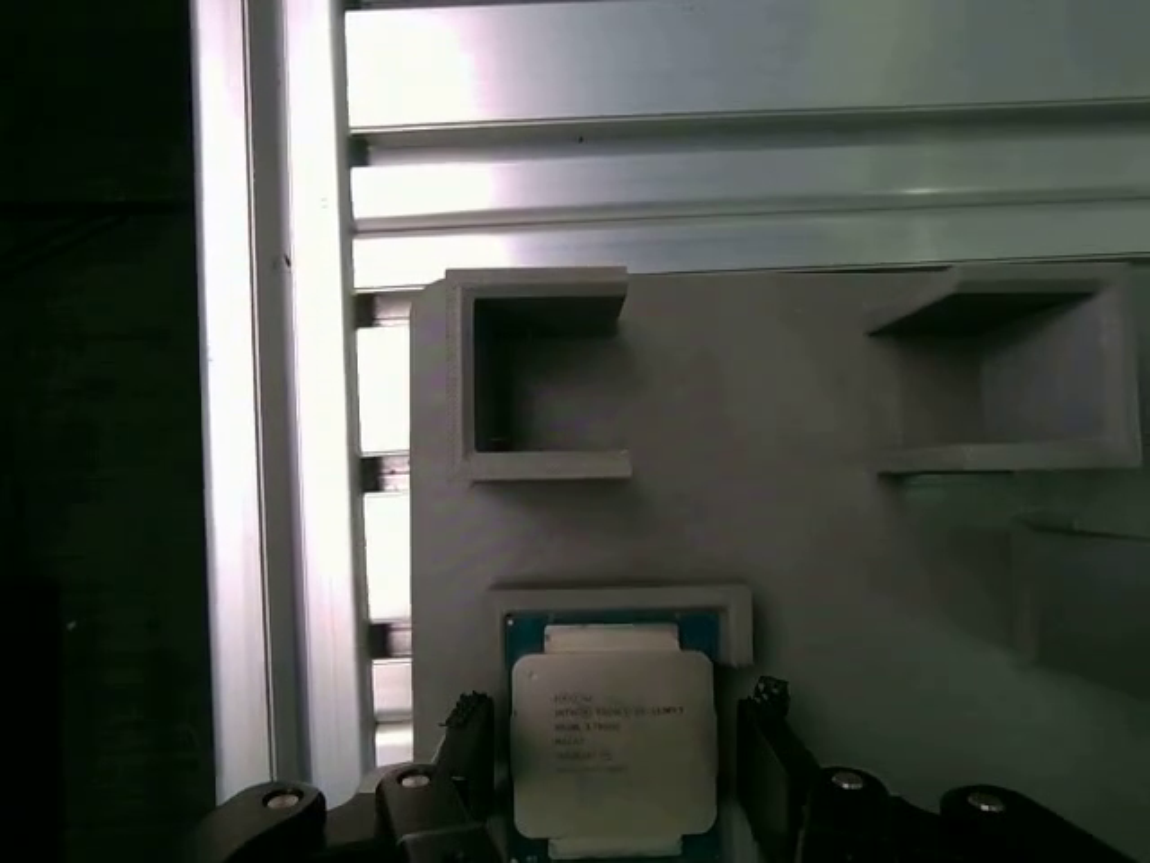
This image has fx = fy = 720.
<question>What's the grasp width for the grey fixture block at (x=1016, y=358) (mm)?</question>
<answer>47 millimetres.</answer>
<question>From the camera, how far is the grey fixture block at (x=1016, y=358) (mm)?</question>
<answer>154 millimetres.</answer>
